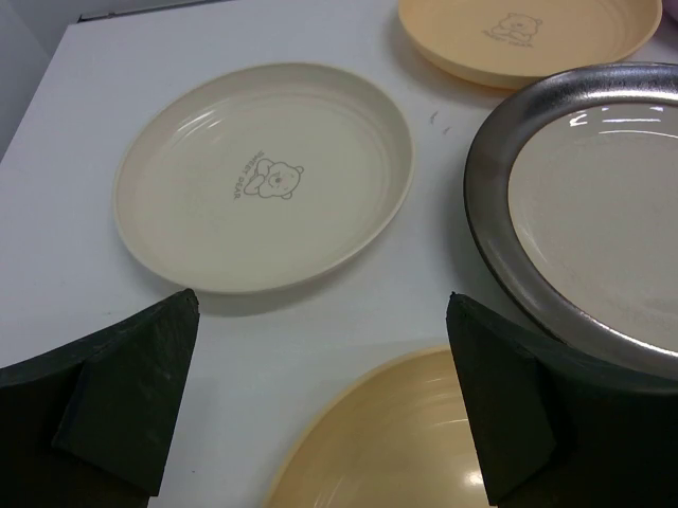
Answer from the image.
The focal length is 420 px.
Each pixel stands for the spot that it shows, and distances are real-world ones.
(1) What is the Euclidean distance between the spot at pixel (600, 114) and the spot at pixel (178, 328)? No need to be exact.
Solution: 296 millimeters
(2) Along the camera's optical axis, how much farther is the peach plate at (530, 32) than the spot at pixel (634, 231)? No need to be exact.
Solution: 104 millimeters
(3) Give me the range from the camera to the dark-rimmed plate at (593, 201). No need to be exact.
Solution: 254 millimeters
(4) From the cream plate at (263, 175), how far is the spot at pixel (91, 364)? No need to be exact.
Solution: 218 millimeters
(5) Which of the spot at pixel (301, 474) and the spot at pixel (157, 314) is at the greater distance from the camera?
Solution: the spot at pixel (301, 474)
